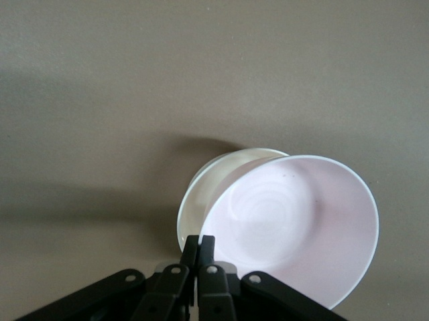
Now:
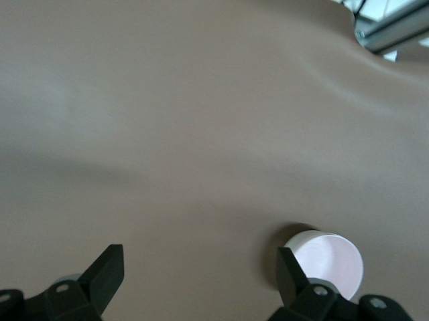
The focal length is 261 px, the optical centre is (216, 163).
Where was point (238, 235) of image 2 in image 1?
[91, 153]
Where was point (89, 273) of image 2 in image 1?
on the gripper
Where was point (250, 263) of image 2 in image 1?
[123, 205]
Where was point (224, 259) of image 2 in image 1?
[66, 201]
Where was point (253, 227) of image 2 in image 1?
[119, 137]
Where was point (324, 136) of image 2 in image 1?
out of view
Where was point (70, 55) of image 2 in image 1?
out of view
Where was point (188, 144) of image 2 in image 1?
out of view
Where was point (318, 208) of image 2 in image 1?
[248, 99]
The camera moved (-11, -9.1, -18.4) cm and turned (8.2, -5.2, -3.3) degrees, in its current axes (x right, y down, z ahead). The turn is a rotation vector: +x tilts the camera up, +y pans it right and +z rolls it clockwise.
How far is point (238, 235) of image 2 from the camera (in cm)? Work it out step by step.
Match in image 1: (91, 153)
Lens distortion: small
Without the rotation = (91, 153) rotated by (-8.2, 5.2, 3.3) degrees = (118, 184)
Disparity in x = 118 - 238 = -120 px
Pixels from centre = 118 - 216 = -98 px
Depth = (focal length * move right - pixels from centre * move ahead) / disparity = (261 * (-11) - (-98) * (-18.4)) / (-120) = (-2871 - 1803.2) / (-120) = -4674.2 / (-120) = 39.0 cm
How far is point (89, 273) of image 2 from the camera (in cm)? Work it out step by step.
Match in image 1: it moves with the camera, so can't triangulate
Depth: about 11.9 cm
